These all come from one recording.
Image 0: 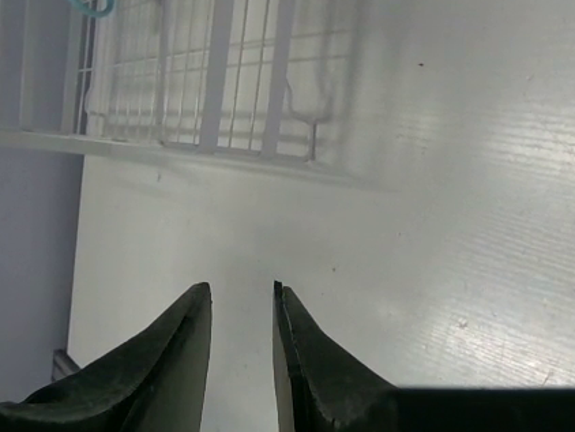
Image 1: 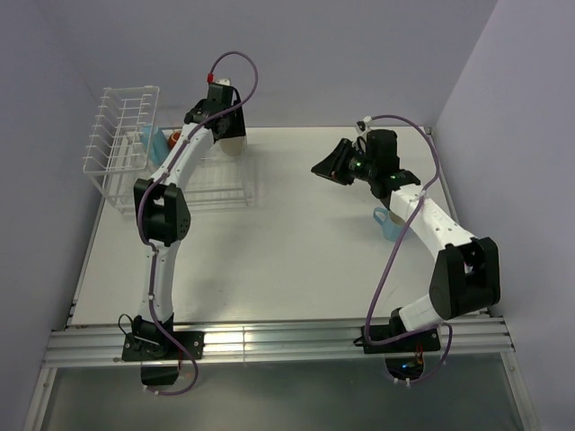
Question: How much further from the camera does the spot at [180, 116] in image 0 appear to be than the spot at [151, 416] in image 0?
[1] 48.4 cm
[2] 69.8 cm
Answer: 1

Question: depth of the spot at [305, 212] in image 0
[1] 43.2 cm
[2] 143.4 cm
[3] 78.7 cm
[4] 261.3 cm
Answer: 1

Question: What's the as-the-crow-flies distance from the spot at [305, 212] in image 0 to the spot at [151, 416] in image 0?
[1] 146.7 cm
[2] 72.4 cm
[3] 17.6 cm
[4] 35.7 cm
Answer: 4

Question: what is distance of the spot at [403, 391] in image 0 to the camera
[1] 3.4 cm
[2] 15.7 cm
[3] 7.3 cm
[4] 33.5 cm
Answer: 1

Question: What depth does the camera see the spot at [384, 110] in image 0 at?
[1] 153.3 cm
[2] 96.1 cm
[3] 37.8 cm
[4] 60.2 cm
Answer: 3

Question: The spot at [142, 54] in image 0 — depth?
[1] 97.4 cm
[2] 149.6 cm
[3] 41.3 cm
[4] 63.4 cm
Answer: 4

